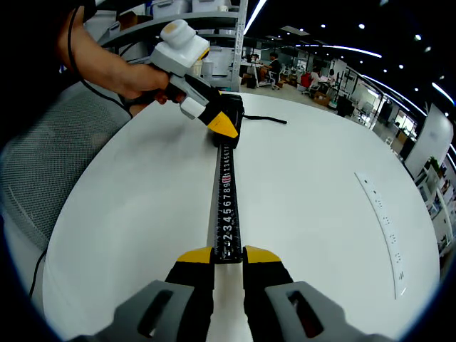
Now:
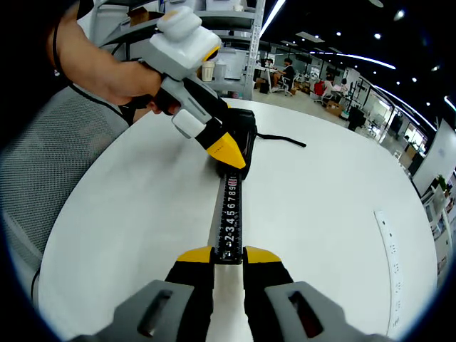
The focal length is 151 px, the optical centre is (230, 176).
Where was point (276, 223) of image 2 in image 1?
[264, 174]
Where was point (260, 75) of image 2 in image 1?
[246, 70]
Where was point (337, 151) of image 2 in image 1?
[317, 128]
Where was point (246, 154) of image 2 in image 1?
[235, 125]
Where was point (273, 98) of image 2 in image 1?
[260, 92]
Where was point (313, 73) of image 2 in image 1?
[300, 66]
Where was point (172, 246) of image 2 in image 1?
[182, 193]
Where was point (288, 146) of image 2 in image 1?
[271, 124]
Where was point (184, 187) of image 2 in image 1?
[188, 154]
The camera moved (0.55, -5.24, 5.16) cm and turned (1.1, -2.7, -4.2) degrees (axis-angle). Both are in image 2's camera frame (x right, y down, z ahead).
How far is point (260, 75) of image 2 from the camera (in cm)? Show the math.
Match in image 1: (246, 70)
Lens distortion: too large to triangulate
Depth by eye ≈ 351.7 cm
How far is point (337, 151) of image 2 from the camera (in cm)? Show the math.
Match in image 1: (317, 128)
Lens distortion: too large to triangulate
Depth by eye ≈ 32.4 cm
